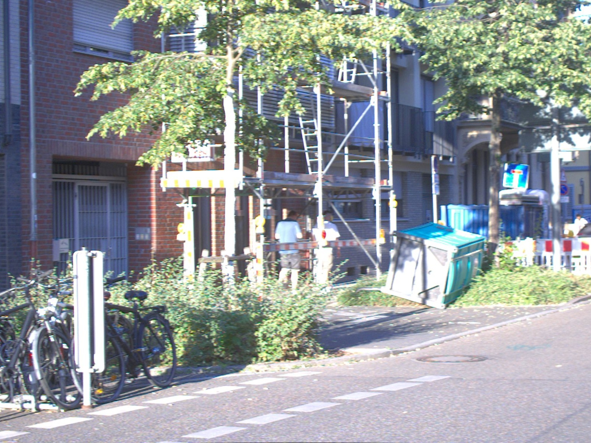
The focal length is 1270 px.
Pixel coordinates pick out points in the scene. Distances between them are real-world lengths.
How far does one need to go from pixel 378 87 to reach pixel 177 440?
2441cm

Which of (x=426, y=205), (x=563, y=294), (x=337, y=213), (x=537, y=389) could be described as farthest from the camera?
(x=426, y=205)

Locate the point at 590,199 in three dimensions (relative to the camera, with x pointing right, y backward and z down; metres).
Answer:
(14.89, -63.88, -1.09)

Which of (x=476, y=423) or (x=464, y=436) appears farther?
(x=476, y=423)

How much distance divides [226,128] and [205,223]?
10693 mm

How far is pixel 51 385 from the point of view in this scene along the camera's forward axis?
34.3ft

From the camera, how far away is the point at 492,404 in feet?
33.9

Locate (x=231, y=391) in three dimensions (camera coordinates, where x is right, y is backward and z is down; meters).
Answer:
(-0.60, -11.73, 1.57)

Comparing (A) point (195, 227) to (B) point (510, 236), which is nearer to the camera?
(A) point (195, 227)

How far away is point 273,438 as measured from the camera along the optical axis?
8883 mm

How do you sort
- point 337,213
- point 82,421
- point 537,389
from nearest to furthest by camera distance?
point 82,421
point 537,389
point 337,213

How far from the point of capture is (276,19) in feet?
46.9

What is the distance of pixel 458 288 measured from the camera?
22.0 metres

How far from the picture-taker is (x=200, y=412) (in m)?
10.4

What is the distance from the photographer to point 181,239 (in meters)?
24.0

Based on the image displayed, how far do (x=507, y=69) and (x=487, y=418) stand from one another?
13.9 metres

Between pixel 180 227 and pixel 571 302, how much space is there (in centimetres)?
740

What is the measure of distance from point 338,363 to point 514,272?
36.6 ft

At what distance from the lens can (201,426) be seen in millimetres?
9720

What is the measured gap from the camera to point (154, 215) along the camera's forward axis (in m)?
23.7

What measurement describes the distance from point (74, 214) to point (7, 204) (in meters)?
4.77

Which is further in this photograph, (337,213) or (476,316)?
(337,213)

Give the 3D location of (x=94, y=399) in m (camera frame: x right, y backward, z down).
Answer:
(-1.67, -10.53, 1.48)
